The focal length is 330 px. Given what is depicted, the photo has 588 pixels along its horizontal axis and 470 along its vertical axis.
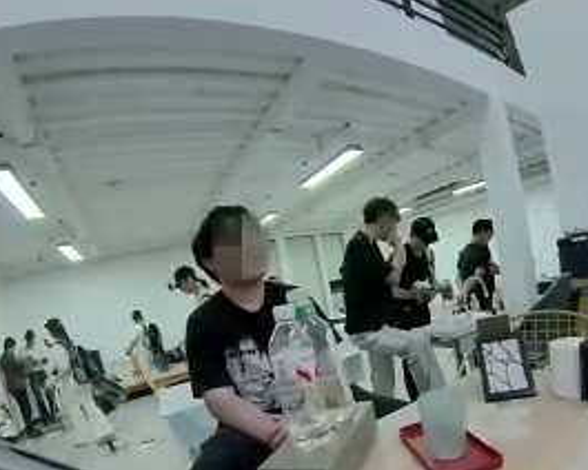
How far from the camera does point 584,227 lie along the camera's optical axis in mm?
2350

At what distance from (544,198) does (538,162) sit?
513 mm

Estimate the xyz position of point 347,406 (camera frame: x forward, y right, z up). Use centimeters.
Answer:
(51.5, 8.4, -29.1)

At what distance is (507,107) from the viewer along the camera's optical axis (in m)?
2.81

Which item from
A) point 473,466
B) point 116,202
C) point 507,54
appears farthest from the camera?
point 116,202

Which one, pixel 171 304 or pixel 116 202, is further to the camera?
pixel 171 304

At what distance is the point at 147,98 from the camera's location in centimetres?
251.2

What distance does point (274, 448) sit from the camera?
0.77m

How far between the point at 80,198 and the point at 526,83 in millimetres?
4978

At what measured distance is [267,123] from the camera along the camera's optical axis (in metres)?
3.02

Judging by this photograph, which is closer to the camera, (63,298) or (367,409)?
(367,409)

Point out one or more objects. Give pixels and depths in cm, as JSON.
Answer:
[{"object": "tray", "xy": [480, 464], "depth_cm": 34.6}, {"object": "cup", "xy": [447, 422], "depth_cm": 39.7}]

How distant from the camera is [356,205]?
4970 mm

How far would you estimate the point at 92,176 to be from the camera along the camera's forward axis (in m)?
3.39

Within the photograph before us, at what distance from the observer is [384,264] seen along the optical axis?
192.1 cm

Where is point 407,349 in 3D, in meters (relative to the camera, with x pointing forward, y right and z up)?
(1.723, 0.628, -0.629)

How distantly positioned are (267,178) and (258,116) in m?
1.36

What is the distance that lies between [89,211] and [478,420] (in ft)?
15.53
